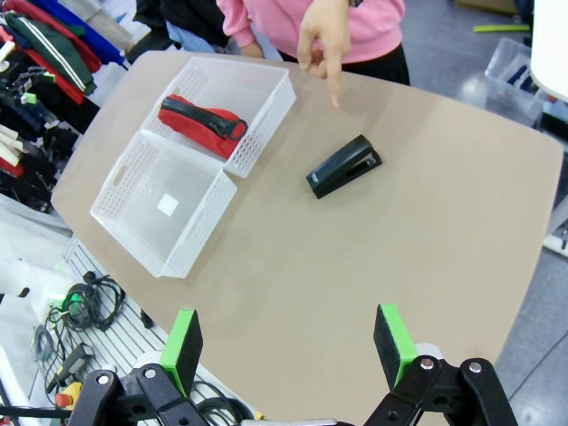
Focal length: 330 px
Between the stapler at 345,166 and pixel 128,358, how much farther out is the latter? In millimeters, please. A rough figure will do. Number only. 245
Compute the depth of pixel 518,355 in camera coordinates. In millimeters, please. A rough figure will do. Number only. 1017
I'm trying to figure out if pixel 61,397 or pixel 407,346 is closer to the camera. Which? pixel 407,346
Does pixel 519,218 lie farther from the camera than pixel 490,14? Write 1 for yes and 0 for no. 0
